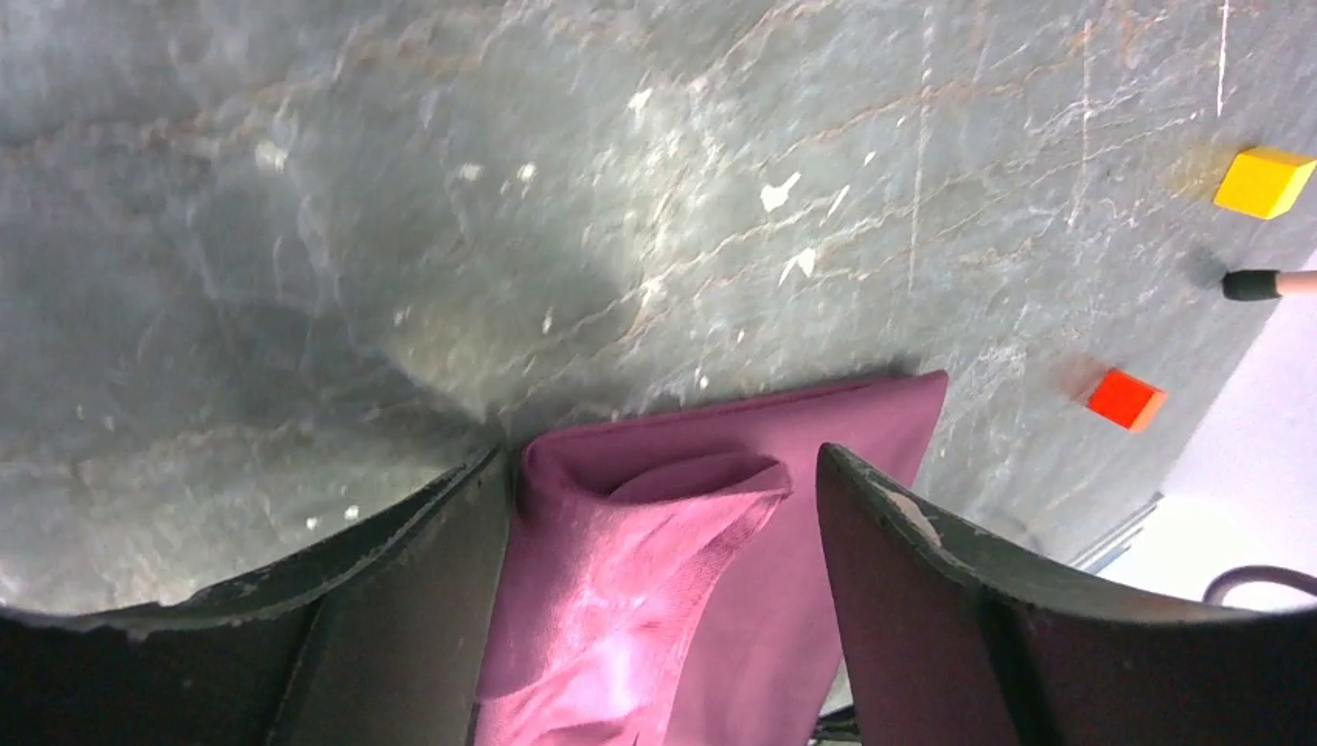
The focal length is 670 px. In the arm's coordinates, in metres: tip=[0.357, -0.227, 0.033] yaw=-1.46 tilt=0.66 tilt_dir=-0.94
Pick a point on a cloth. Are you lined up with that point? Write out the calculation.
Cloth: pixel (665, 645)
Where the gripper would land, going straight down: (611, 411)
Gap right in the picture ≈ 0.007 m
Gap up in the picture ≈ -0.086 m
Picture right, in the arm's axes = (cos(yaw), sin(yaw)) = (cos(-1.46), sin(-1.46)) = (0.111, -0.994)
Picture up, in the arm's axes = (-sin(yaw), cos(yaw)) = (0.994, 0.111)
Move = gap right * picture right + gap up * picture up = 0.007 * (0.111, -0.994) + (-0.086) * (0.994, 0.111) = (-0.085, -0.017) m
Target = tip + move = (0.357, -0.227) + (-0.085, -0.017) = (0.272, -0.244) m
Distance to move = sqrt((-0.085)^2 + (-0.017)^2) = 0.087 m
Lined up (within 0.02 m)? 0.087 >= 0.02, so no
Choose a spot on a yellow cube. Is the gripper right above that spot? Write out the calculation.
Yellow cube: pixel (1269, 171)
Where the gripper would land, going straight down: (611, 411)
Gap right in the picture ≈ 0.352 m
Gap up in the picture ≈ 0.003 m
Picture right, in the arm's axes = (cos(yaw), sin(yaw)) = (cos(-1.46), sin(-1.46)) = (0.111, -0.994)
Picture up, in the arm's axes = (-sin(yaw), cos(yaw)) = (0.994, 0.111)
Move = gap right * picture right + gap up * picture up = 0.352 * (0.111, -0.994) + 0.003 * (0.994, 0.111) = (0.042, -0.350) m
Target = tip + move = (0.357, -0.227) + (0.042, -0.350) = (0.399, -0.577) m
Distance to move = sqrt(0.042^2 + (-0.350)^2) = 0.353 m
Lined up (within 0.02 m)? 0.353 >= 0.02, so no
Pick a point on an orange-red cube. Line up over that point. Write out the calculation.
Orange-red cube: pixel (1126, 400)
Where the gripper would land, going straight down: (611, 411)
Gap right in the picture ≈ 0.318 m
Gap up in the picture ≈ -0.119 m
Picture right, in the arm's axes = (cos(yaw), sin(yaw)) = (cos(-1.46), sin(-1.46)) = (0.111, -0.994)
Picture up, in the arm's axes = (-sin(yaw), cos(yaw)) = (0.994, 0.111)
Move = gap right * picture right + gap up * picture up = 0.318 * (0.111, -0.994) + (-0.119) * (0.994, 0.111) = (-0.083, -0.329) m
Target = tip + move = (0.357, -0.227) + (-0.083, -0.329) = (0.274, -0.556) m
Distance to move = sqrt((-0.083)^2 + (-0.329)^2) = 0.339 m
Lined up before moving (within 0.02 m)? 0.339 >= 0.02, so no
